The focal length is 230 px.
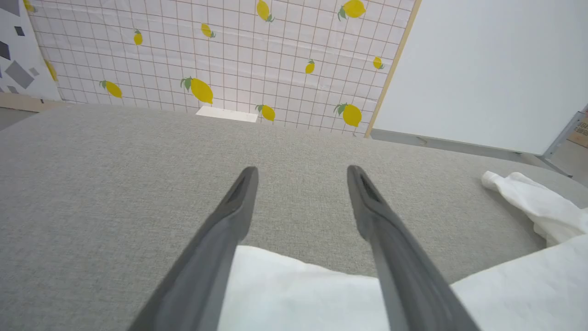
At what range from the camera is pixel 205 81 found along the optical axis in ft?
2.713

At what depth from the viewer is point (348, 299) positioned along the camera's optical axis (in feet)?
0.508

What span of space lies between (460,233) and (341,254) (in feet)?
0.481

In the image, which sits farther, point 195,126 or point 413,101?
point 413,101

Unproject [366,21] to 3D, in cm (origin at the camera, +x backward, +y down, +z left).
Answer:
(-72.0, -44.2, -23.9)

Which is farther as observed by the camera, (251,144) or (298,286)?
(251,144)

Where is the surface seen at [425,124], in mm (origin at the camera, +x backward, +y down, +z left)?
(-1136, -167, -679)

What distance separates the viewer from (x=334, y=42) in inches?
29.73

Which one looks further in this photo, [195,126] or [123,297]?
[195,126]

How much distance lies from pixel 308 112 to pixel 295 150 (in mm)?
599

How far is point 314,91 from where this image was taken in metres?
0.850

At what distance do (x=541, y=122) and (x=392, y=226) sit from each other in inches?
65.61

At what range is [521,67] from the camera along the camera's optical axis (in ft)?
3.160

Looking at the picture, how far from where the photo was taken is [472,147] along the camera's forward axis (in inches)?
48.24

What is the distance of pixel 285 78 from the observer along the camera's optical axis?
824mm

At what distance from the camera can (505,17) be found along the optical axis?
85.2cm

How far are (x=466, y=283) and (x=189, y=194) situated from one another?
0.266 metres
